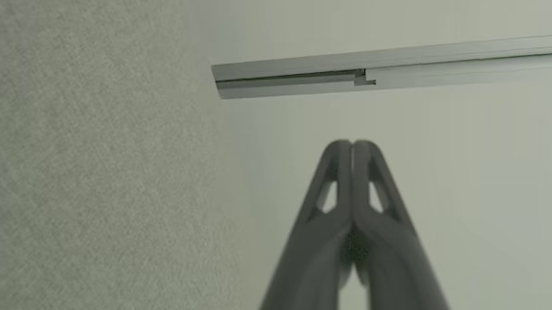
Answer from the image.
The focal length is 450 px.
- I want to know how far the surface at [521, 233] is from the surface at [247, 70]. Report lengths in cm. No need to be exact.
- Around 59 centimetres.
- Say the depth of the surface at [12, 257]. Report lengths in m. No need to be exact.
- Around 0.20 metres.
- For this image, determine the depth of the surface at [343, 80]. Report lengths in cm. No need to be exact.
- Around 72 centimetres.
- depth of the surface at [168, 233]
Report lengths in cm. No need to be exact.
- Around 32 centimetres.
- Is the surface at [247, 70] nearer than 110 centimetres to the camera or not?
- Yes.
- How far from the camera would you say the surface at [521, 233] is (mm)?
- Around 798 millimetres.
